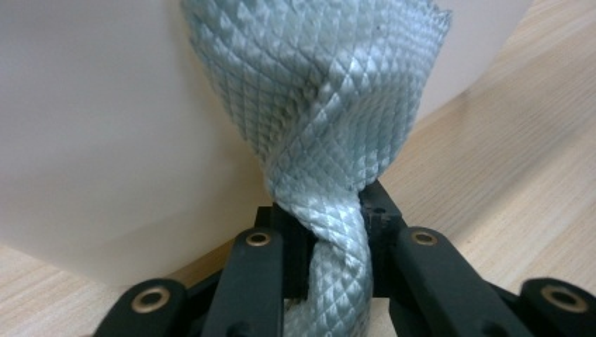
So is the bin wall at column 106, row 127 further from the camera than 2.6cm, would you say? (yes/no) yes
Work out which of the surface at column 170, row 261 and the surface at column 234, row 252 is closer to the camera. the surface at column 234, row 252
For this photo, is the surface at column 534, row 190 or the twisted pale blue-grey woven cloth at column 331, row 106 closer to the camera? the twisted pale blue-grey woven cloth at column 331, row 106
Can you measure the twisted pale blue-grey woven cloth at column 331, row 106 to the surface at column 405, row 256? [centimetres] 3.6cm
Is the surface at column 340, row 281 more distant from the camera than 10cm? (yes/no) no
